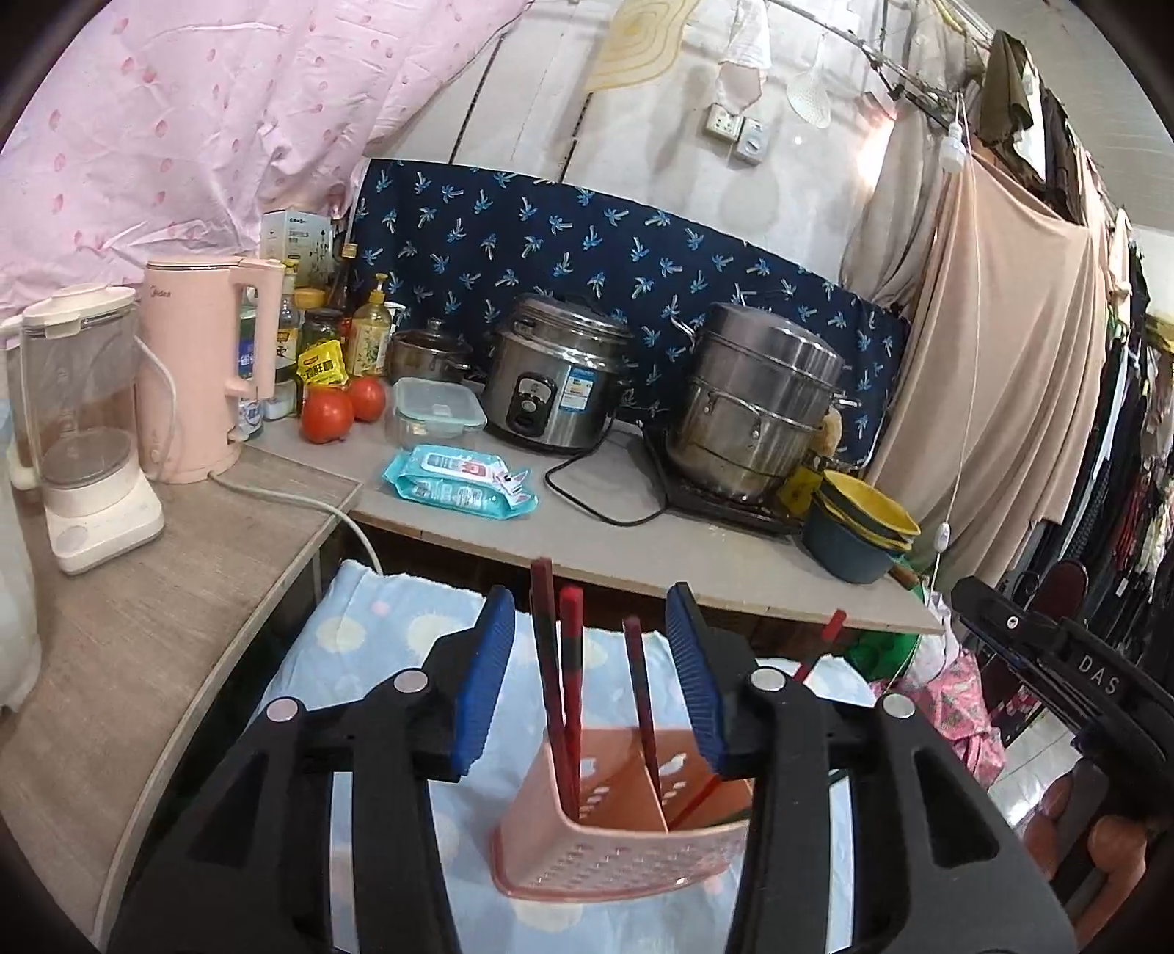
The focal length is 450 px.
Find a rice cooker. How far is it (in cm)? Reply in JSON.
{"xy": [558, 382], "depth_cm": 74.2}
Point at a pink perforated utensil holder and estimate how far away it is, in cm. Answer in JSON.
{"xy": [624, 845], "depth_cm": 15.0}
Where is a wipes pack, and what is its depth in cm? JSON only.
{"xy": [456, 481], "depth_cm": 54.8}
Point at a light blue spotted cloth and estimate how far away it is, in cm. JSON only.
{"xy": [382, 639], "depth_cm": 35.2}
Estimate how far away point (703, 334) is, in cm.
75.0
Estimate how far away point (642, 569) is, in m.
0.575
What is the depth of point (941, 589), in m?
1.056
